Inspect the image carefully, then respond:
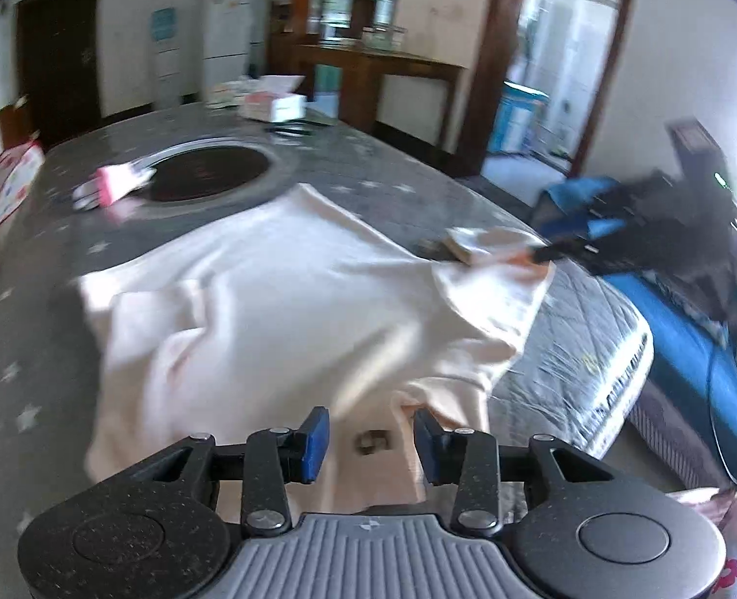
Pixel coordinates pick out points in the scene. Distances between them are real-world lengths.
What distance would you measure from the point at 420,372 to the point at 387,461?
7.4 centimetres

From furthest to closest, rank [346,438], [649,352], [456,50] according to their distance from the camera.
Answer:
[456,50] > [649,352] > [346,438]

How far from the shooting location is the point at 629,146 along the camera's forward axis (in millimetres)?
1280

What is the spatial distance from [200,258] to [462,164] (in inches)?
89.66

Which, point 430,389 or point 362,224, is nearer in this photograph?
point 430,389

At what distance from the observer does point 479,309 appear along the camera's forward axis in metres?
0.30

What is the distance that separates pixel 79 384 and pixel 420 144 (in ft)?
8.37

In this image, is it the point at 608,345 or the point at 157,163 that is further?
the point at 157,163

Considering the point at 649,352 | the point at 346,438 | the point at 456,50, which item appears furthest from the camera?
the point at 456,50

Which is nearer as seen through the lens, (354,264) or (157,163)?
(354,264)

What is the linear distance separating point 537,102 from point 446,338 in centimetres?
327.8

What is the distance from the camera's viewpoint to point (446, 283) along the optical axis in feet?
1.04

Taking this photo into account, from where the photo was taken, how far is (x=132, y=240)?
341mm

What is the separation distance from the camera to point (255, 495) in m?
0.07

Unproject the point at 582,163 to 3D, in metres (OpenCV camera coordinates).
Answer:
(1.092, -0.720, 1.538)

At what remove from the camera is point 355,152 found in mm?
583

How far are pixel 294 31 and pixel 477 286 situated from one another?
4.17 metres

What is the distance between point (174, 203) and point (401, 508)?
42.6cm

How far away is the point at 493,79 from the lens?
74.06 inches

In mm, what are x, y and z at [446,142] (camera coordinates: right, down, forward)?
(511, -1052, 2217)

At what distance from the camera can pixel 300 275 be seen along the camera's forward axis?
12.32 inches

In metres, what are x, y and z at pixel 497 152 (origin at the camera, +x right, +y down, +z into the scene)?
(1.088, -1.270, 2.794)

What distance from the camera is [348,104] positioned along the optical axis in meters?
1.80
